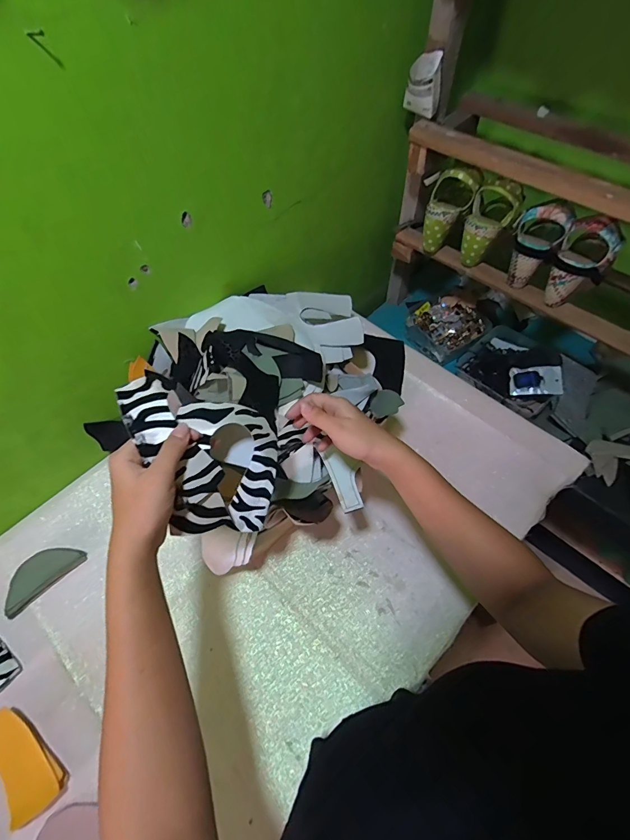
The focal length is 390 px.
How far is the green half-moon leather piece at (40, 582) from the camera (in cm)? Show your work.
Opposite edges: (5, 616), (84, 552)
Real size across the view ≈ 15.3 cm
Size in the image = √((84 − 5)² + (616 − 552)²) = 102 px
Distance = focal length × real size / size in the image = 390 × 15.3 / 102 = 58.5 cm
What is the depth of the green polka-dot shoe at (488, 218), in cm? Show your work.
Opposite edges: (505, 180), (469, 268)
Real size across the view ≈ 17.5 cm
Size in the image = √((505 − 469)² + (268 − 180)²) = 95 px
Distance = focal length × real size / size in the image = 390 × 17.5 / 95 = 71.8 cm
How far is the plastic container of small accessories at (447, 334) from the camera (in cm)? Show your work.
Opposite edges: (415, 344), (475, 304)
Real size across the view ≈ 17.8 cm
Size in the image = √((475 − 415)² + (344 − 304)²) = 72 px
Distance = focal length × real size / size in the image = 390 × 17.8 / 72 = 96.4 cm
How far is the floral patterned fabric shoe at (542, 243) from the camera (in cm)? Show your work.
Opposite edges: (564, 201), (509, 286)
Real size across the view ≈ 17.8 cm
Size in the image = √((564 − 509)² + (286 − 201)²) = 101 px
Distance = focal length × real size / size in the image = 390 × 17.8 / 101 = 68.7 cm
